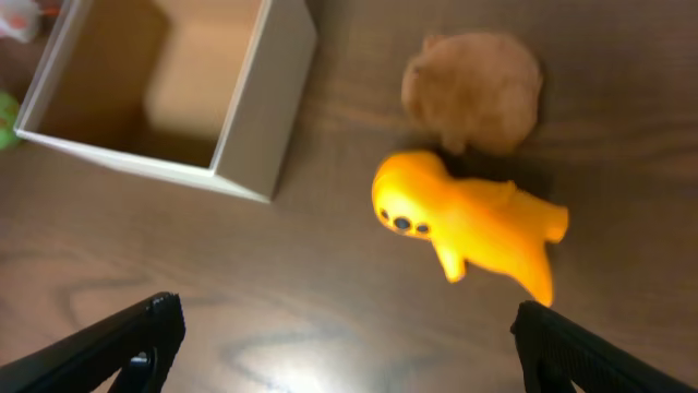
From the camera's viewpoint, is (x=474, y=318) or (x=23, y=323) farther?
(x=23, y=323)

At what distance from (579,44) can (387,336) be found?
30.8 centimetres

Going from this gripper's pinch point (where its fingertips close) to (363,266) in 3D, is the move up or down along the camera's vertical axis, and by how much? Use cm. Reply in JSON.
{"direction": "down", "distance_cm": 2.8}

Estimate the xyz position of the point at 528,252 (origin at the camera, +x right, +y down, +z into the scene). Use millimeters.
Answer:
(122, 39, 235)

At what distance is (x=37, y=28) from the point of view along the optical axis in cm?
43.9

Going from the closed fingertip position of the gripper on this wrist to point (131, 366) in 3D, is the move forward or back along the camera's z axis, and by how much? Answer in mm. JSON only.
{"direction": "back", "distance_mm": 18}

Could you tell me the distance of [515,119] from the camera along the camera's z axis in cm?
24.9

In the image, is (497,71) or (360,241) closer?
(497,71)

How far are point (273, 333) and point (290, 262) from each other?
2.49 inches

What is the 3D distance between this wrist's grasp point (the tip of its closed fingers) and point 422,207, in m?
0.16

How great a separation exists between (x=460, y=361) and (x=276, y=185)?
0.724 ft

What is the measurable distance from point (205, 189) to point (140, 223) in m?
0.08

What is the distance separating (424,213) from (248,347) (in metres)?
0.20

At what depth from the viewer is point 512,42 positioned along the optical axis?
24.5 cm

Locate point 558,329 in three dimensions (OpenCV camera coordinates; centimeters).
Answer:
(4.8, 3.0, 7.9)

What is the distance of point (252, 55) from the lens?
252 mm

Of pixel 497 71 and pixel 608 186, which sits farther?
pixel 608 186

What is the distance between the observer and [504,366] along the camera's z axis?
0.27 metres

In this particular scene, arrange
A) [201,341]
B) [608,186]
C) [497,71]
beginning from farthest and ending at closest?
[201,341] > [608,186] > [497,71]

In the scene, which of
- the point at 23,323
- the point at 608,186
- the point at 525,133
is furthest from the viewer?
the point at 23,323

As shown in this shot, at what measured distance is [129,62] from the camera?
348 millimetres

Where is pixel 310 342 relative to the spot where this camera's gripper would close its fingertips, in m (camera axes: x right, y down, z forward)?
(-0.030, 0.092, 0.209)

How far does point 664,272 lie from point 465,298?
0.490ft

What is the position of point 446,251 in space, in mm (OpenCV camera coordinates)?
(77, 43, 268)

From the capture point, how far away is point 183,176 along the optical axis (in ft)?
0.95

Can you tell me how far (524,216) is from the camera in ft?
0.78

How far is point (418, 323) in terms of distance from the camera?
0.957 feet
